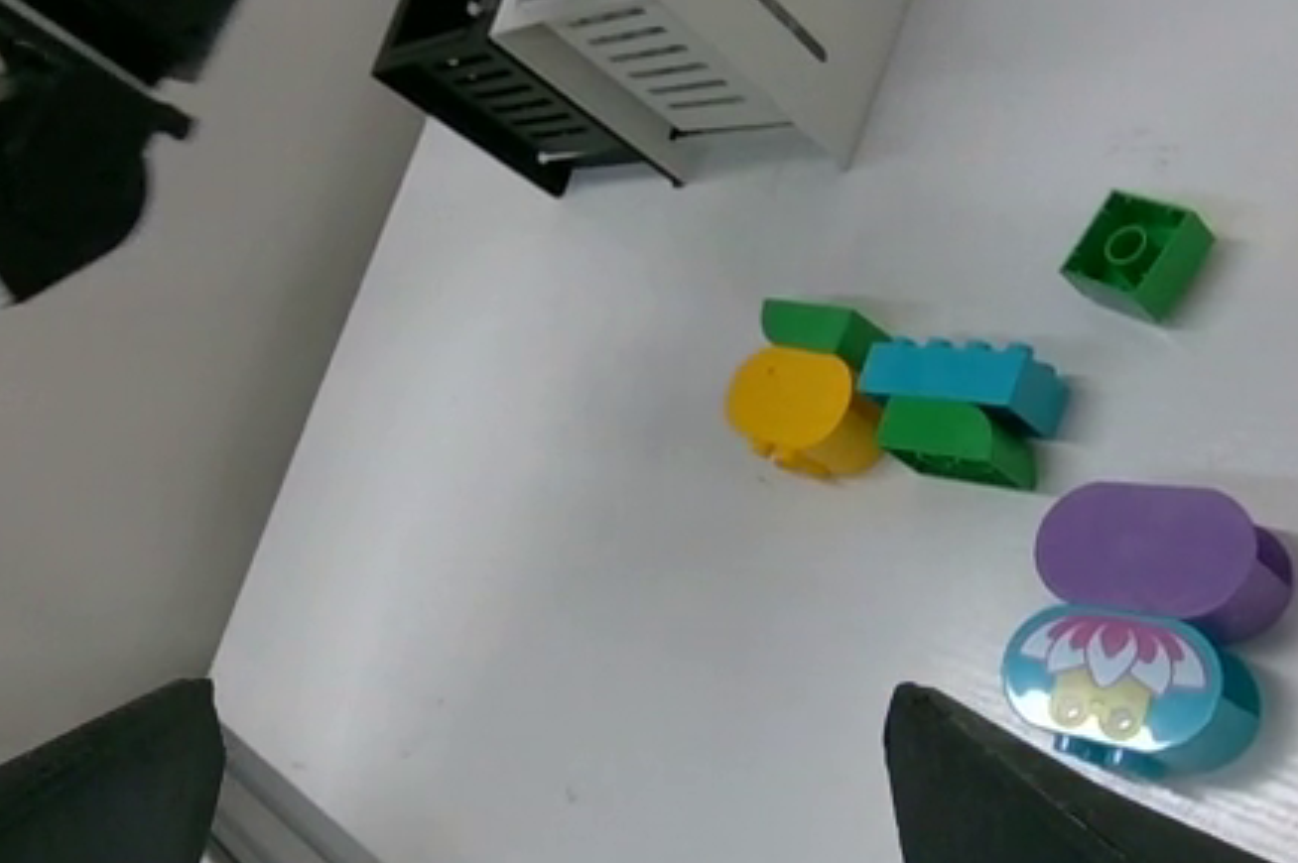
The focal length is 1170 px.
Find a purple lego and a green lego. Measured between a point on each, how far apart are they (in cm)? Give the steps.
Purple lego: at (1168, 552), depth ~ 32.5 cm
Green lego: at (1141, 254), depth ~ 36.9 cm
Difference in the image plane ~ 9.6 cm
Depth difference = 36.9 - 32.5 = 4.4 cm
Straight-line distance = sqrt(difference in the image plane**2 + depth difference**2) = sqrt(9.6**2 + 4.4**2) = 10.6 cm
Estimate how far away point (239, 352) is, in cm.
84.3
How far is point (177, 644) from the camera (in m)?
0.855
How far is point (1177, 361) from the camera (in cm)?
37.3
